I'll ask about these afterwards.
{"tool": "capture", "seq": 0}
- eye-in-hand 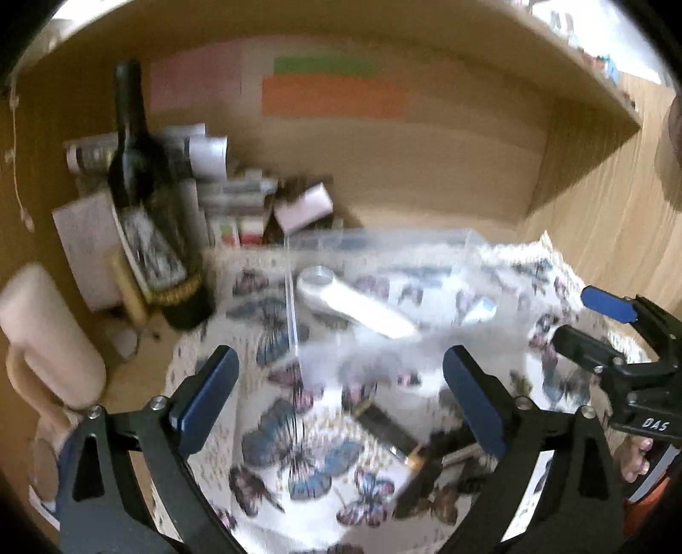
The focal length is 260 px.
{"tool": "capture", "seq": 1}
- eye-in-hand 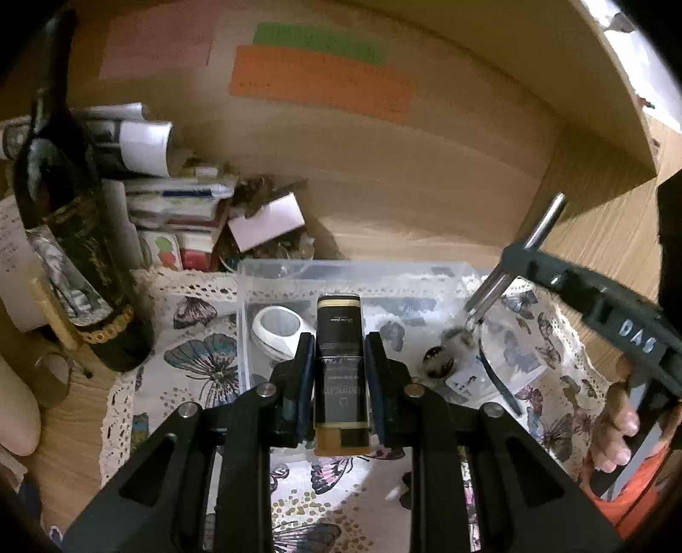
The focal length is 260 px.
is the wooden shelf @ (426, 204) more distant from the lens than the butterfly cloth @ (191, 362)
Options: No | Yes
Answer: Yes
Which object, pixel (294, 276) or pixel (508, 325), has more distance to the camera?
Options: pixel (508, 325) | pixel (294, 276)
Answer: pixel (508, 325)
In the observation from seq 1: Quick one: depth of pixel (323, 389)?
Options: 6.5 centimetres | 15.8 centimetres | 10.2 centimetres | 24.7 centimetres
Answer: 10.2 centimetres
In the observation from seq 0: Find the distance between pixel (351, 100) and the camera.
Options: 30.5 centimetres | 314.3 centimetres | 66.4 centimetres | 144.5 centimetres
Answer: 30.5 centimetres
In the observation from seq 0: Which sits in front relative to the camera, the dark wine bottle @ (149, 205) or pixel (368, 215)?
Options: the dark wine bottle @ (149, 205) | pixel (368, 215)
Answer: the dark wine bottle @ (149, 205)
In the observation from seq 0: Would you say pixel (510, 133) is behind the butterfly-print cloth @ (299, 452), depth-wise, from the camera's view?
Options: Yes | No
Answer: Yes
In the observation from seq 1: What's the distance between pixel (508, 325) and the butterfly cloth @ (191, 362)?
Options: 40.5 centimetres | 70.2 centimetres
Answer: 40.5 centimetres
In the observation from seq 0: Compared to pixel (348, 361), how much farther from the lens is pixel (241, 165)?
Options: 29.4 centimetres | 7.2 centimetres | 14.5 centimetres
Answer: 14.5 centimetres
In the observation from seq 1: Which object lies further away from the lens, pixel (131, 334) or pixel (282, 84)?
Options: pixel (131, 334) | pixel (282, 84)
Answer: pixel (282, 84)
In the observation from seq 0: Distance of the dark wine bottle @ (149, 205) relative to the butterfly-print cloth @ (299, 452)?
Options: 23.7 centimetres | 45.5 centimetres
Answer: 23.7 centimetres
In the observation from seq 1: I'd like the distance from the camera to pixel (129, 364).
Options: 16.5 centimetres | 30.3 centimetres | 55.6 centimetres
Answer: 16.5 centimetres
